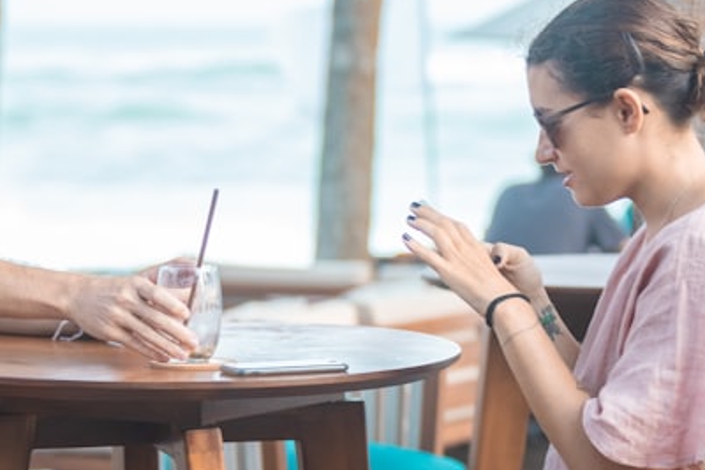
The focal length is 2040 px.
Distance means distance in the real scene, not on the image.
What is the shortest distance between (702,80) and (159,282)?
0.71m

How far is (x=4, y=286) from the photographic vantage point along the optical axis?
258 centimetres

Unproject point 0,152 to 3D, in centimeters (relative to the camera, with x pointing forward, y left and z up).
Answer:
(3331, 578, 136)

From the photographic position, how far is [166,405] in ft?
8.00

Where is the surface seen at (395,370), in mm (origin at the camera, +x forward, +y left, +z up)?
(2418, -51, -161)

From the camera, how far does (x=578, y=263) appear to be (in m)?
3.63

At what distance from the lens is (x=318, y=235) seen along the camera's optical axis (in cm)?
1000

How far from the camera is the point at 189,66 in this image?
35482 mm

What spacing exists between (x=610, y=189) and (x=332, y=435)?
0.59 meters

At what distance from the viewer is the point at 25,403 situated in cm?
249

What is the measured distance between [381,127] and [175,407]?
30806mm

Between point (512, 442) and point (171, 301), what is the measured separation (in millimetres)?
1104

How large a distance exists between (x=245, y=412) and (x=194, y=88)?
3272cm

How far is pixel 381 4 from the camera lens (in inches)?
383

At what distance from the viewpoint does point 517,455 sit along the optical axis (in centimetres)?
347

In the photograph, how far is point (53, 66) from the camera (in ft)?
117

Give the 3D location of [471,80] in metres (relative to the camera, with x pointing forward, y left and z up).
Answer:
(14.51, -0.84, 1.10)

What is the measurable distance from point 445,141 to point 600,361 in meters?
30.3
